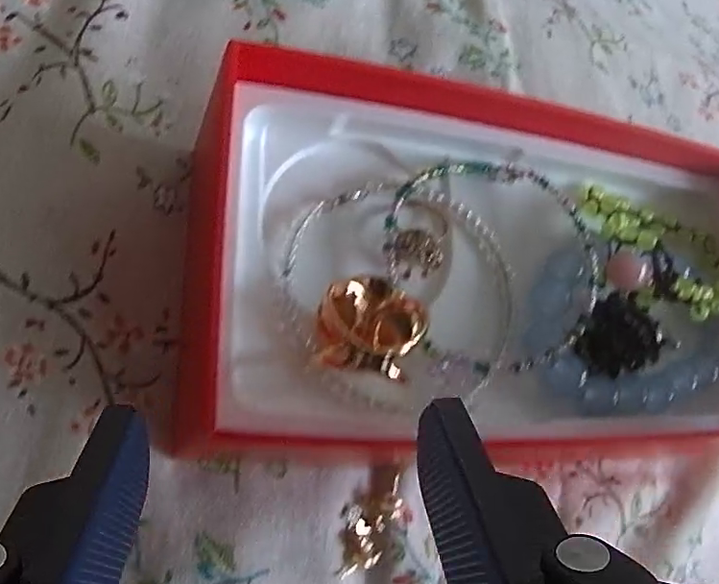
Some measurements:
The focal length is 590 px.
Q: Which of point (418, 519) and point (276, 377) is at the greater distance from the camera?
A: Point (418, 519).
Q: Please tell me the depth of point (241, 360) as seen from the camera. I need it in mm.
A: About 150 millimeters.
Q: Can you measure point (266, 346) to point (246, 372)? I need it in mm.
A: About 8 millimeters.
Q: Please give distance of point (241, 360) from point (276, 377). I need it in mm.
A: About 9 millimeters.
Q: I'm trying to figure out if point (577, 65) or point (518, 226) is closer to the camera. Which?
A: Point (518, 226).
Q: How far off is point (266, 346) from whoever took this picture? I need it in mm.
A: About 154 millimeters.
